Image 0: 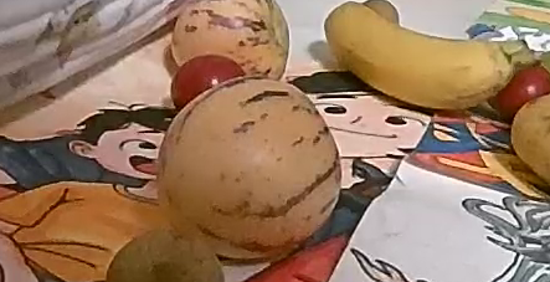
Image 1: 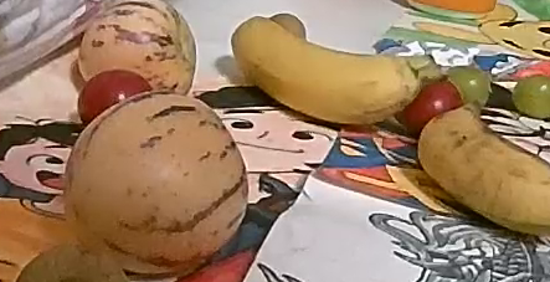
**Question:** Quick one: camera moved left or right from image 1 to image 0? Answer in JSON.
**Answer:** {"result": "left"}

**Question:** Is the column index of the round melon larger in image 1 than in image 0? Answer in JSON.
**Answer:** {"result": "no"}

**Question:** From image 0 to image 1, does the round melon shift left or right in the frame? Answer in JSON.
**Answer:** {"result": "left"}

